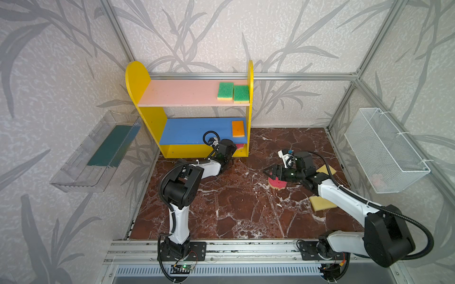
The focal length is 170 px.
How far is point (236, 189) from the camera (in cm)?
94.3
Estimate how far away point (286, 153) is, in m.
0.787
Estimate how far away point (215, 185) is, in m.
0.960
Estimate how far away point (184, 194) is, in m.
0.522
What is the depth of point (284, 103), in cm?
114.3
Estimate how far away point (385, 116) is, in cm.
77.1
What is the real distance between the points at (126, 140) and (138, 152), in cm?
33.9
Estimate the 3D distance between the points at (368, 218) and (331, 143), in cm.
81.9
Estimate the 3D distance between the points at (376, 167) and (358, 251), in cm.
46.1
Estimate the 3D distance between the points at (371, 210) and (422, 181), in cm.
39.9
